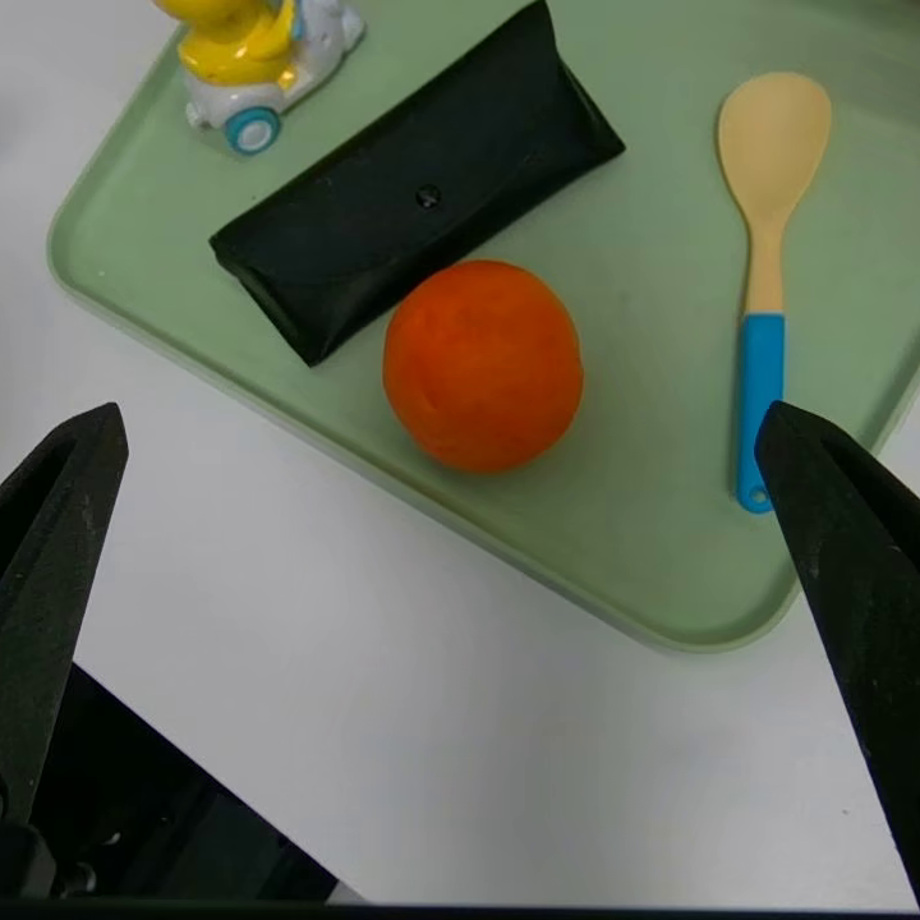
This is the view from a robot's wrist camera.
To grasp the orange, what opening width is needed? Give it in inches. Approximately 2.7 inches
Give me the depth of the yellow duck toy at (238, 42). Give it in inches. Approximately 14.3 inches
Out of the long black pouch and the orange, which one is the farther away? The long black pouch
